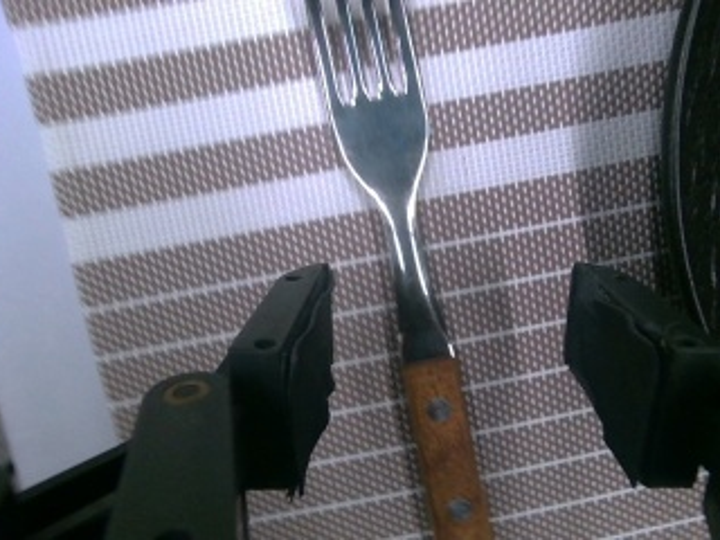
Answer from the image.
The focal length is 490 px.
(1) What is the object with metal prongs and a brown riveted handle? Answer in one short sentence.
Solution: It is a fork.
(2) How far from the camera would you say the striped mat at (156,167) is? A rough figure will do. Answer in a sentence.
Solution: The striped mat at (156,167) has a depth from the camera of 5 inches.
(3) Looking at this photo, what's the depth of the spot at pixel (106,165)? A rough figure will do. Answer in a sentence.
Solution: The distance from the camera to the spot at pixel (106,165) is 5 inches.
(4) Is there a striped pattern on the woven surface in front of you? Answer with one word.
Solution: Yes
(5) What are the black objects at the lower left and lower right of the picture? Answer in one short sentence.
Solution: They are the fingers of your gripper.
(6) Between the spot at pixel (430,428) and the striped mat at (156,167), what's the distance? A rough figure will do. Answer in a sentence.
Solution: A string stretched from the spot at pixel (430,428) to the striped mat at (156,167) would measure 4 inches.
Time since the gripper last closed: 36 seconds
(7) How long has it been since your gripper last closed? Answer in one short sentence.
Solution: It has been 36 seconds since my gripper last closed.
